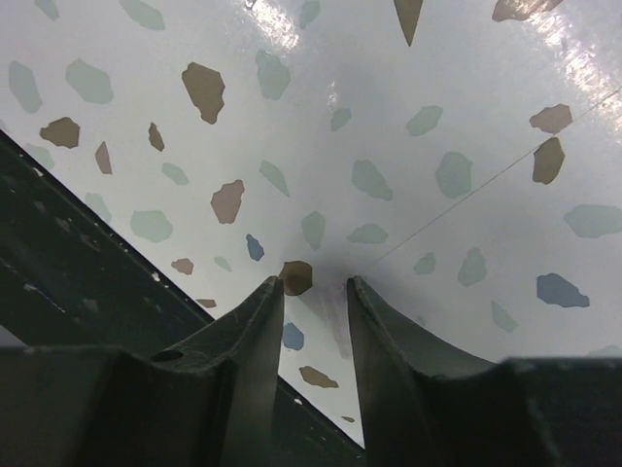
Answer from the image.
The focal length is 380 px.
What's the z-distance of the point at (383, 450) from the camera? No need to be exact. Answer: 0.07m
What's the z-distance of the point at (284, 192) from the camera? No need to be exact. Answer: 0.14m
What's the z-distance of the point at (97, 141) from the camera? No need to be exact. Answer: 0.15m
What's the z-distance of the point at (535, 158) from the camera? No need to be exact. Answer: 0.11m
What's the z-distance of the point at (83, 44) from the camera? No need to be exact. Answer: 0.13m
